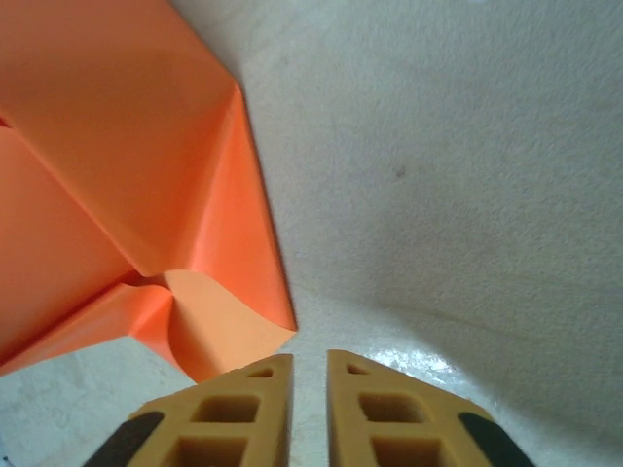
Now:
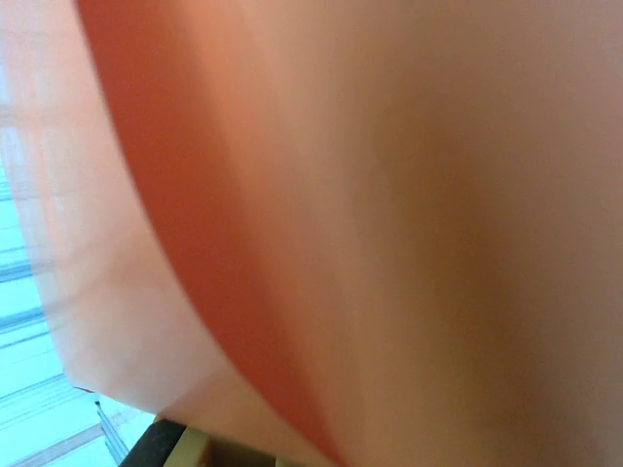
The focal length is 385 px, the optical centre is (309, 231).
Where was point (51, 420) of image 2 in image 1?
out of view
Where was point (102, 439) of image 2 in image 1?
out of view
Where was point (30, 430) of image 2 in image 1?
out of view
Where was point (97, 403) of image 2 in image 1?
[4, 459]
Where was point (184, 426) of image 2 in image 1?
on the gripper
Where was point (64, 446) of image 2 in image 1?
out of view
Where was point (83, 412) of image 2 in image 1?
out of view
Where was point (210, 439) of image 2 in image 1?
on the gripper
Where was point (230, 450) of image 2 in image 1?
on the gripper
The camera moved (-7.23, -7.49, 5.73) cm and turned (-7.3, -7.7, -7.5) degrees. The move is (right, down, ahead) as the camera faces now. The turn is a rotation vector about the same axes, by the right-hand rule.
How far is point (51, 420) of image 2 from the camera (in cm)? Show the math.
Match in image 1: out of view, so can't triangulate
Depth ≈ 60.6 cm
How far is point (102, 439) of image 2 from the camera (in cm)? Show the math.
Match in image 1: out of view, so can't triangulate
Depth ≈ 66.0 cm
